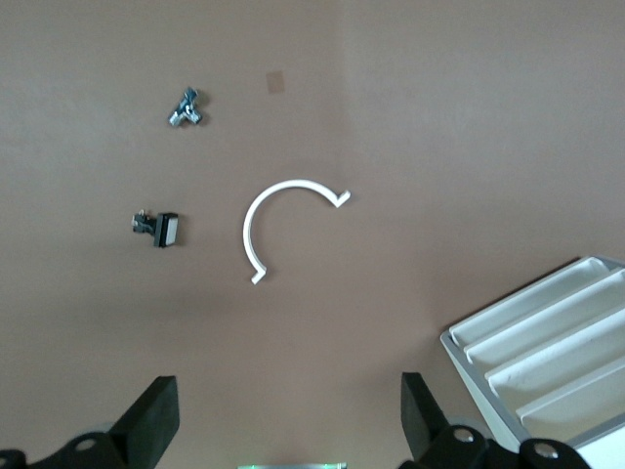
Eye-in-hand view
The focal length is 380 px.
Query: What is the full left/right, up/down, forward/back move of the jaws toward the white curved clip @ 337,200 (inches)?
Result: Right: 1.6 inches; up: 3.3 inches; forward: 15.9 inches
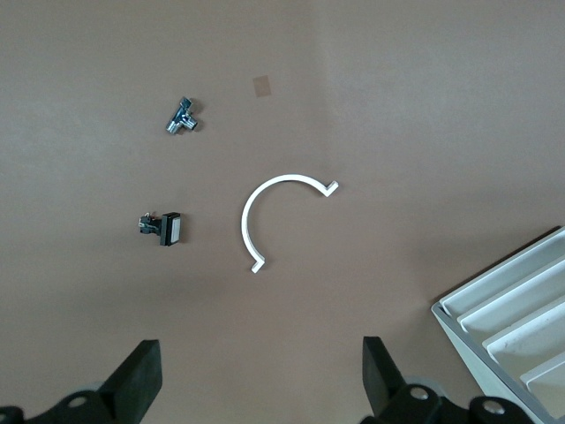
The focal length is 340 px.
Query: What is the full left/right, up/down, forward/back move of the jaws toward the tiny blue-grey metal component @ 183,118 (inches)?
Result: Left: 5.8 inches; up: 7.0 inches; forward: 14.7 inches
